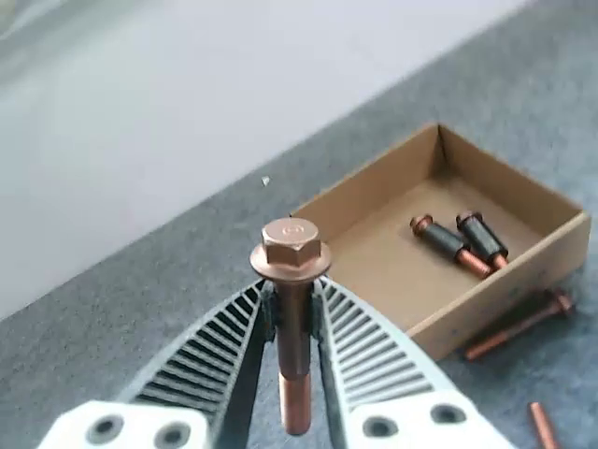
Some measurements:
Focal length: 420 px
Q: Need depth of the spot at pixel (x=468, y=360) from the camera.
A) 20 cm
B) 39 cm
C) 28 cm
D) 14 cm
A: C) 28 cm
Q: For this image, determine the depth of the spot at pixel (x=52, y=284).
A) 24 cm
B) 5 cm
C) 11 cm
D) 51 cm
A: D) 51 cm
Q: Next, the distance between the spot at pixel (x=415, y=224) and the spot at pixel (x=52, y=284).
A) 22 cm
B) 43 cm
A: B) 43 cm
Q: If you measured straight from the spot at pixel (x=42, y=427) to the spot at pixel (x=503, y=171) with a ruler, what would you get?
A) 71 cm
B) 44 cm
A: B) 44 cm
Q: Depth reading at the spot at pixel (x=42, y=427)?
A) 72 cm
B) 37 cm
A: B) 37 cm
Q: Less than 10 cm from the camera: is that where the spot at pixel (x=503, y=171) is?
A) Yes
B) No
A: B) No
